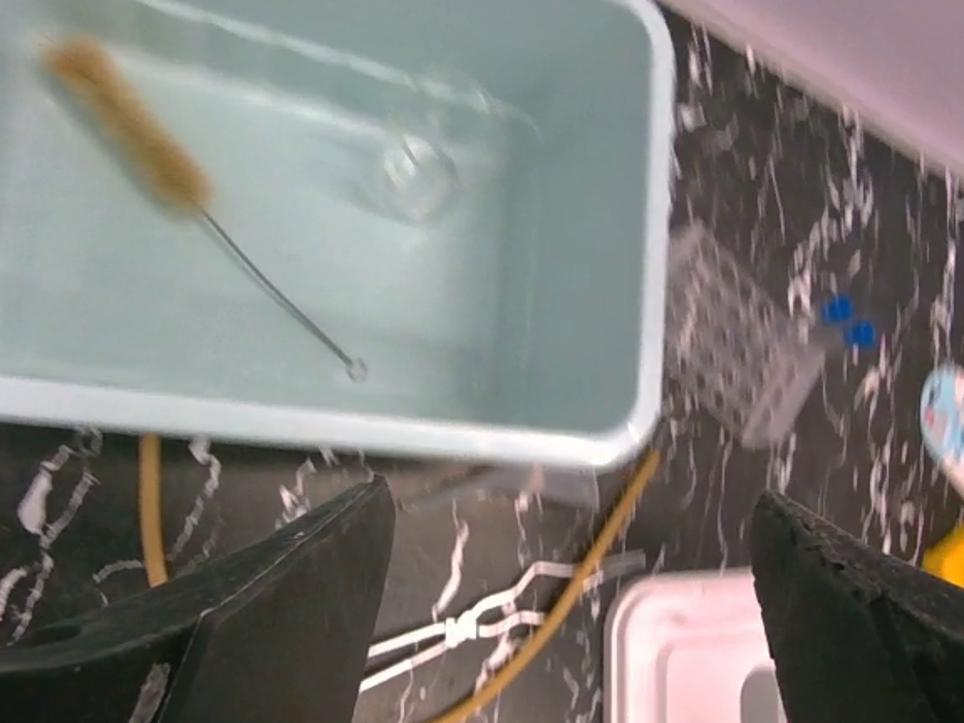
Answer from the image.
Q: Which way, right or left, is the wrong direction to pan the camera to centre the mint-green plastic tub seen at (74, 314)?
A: Right.
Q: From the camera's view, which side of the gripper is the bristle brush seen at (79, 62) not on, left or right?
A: Right.
